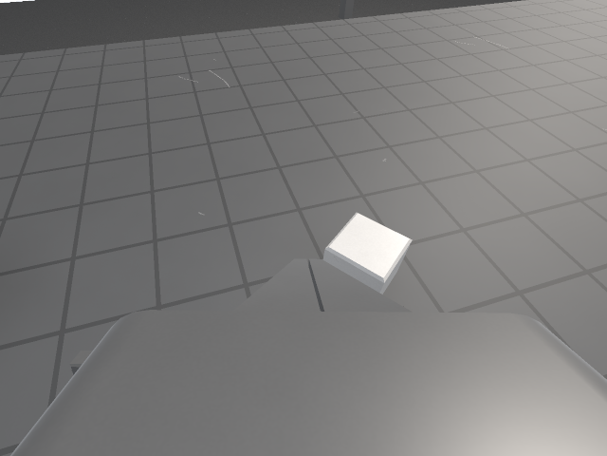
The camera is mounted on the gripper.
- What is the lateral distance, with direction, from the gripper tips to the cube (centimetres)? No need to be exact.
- Right: 3 centimetres
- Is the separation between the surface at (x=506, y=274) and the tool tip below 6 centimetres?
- Nope
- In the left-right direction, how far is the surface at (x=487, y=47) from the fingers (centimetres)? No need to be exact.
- Right: 24 centimetres
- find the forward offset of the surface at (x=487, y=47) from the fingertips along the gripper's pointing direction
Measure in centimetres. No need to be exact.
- ~33 centimetres
